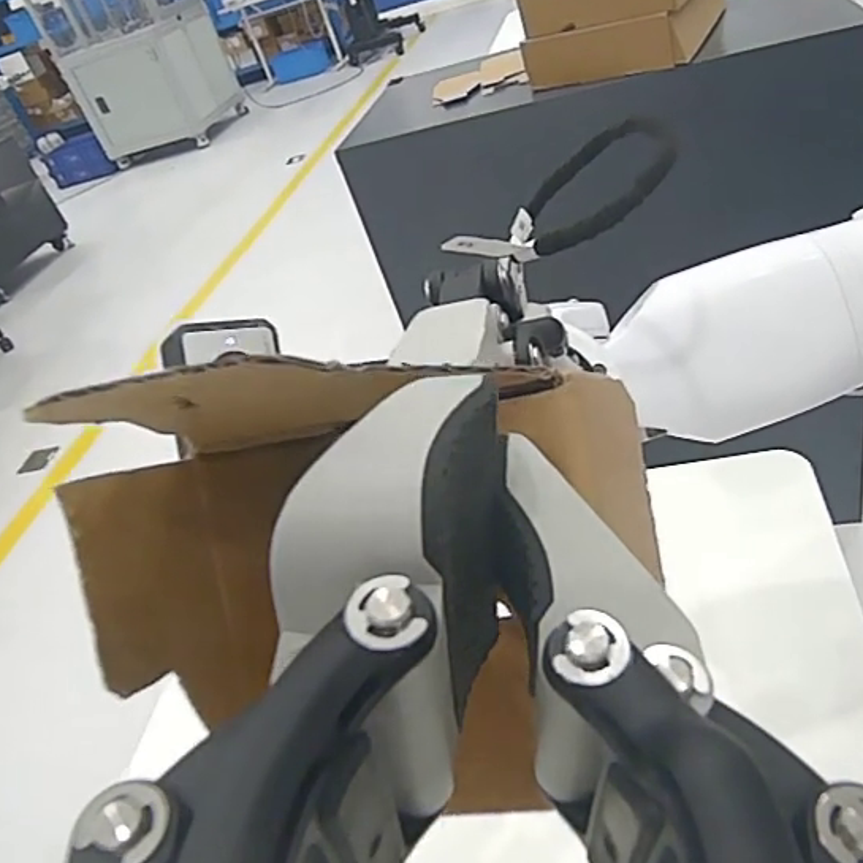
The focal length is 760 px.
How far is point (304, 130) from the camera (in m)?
4.89
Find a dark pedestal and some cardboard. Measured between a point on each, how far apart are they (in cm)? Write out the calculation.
Dark pedestal: pixel (773, 110), depth ≈ 95.4 cm
Cardboard: pixel (661, 40), depth ≈ 92.9 cm
Gap across the image ≈ 16.7 cm
Depth gap = 95.4 − 92.9 = 2.5 cm
Straight-line distance = √(gap across the image² + depth gap²) = √(16.7² + 2.5²) = 16.9 cm
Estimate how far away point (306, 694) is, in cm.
8.0
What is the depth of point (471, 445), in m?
0.11
